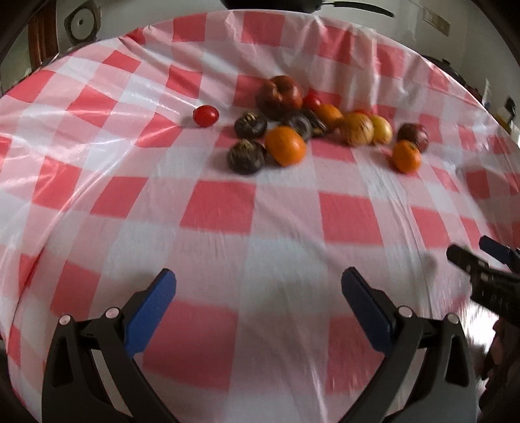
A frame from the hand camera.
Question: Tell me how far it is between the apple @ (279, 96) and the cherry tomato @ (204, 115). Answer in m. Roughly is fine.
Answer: 0.10 m

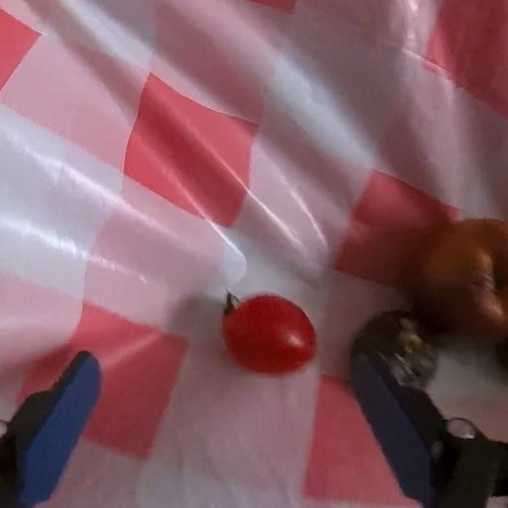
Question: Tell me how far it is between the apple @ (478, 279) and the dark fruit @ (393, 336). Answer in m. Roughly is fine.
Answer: 0.04 m

